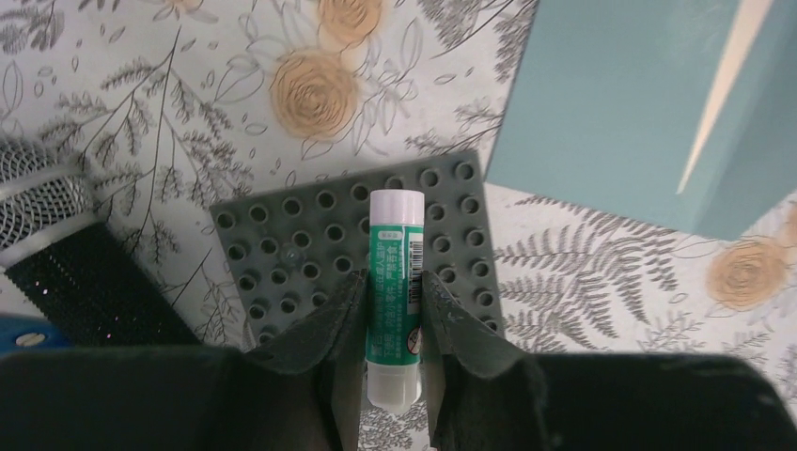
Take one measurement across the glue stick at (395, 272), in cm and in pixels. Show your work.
Real size ≈ 7.6 cm
Edge pixels: (392, 412), (397, 190)
Size in pixels = √((397 − 392)² + (412 − 190)²) = 222 px
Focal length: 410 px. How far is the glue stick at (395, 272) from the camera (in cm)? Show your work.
Distance = focal length × real size / size in pixels = 410 × 7.6 / 222 = 14.0 cm
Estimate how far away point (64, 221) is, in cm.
16.4
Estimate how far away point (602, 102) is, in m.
0.185
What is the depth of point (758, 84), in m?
0.183
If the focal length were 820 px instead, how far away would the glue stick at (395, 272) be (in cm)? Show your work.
Distance = focal length × real size / size in pixels = 820 × 7.6 / 222 = 28.1 cm
